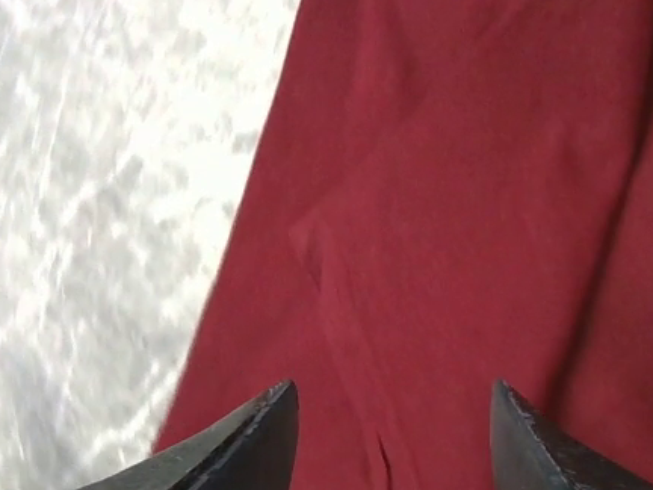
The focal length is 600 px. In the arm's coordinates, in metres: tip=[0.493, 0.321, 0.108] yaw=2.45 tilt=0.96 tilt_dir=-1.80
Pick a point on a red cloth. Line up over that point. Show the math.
Red cloth: pixel (587, 182)
Spot straight below the gripper: (514, 364)
Error right in the picture: about 0.026 m
Error up in the picture: about 0.062 m
Picture right, in the arm's axes = (cos(yaw), sin(yaw)) = (cos(2.45), sin(2.45)) = (-0.770, 0.638)
Picture up, in the arm's axes = (-sin(yaw), cos(yaw)) = (-0.638, -0.770)
Move = error right * picture right + error up * picture up = 0.026 * (-0.770, 0.638) + 0.062 * (-0.638, -0.770) = (-0.060, -0.031) m
Target = tip + move = (0.493, 0.321) + (-0.060, -0.031) = (0.433, 0.290) m
Distance to move = sqrt((-0.060)^2 + (-0.031)^2) = 0.068 m
Lined up to begin with (within 0.02 m)? 0.068 >= 0.02, so no
